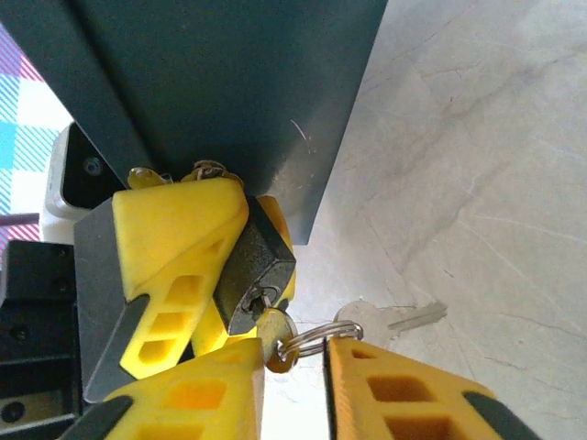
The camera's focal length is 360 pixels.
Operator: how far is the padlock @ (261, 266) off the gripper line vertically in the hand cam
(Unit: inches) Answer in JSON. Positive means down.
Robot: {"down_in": -0.8}
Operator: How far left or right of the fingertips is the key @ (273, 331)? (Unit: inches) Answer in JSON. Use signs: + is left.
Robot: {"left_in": 0.2}
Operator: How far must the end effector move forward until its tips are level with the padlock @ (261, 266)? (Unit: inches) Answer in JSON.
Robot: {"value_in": 0.4}
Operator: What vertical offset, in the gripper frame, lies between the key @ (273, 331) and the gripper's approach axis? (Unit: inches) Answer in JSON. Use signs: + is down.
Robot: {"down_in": -0.2}
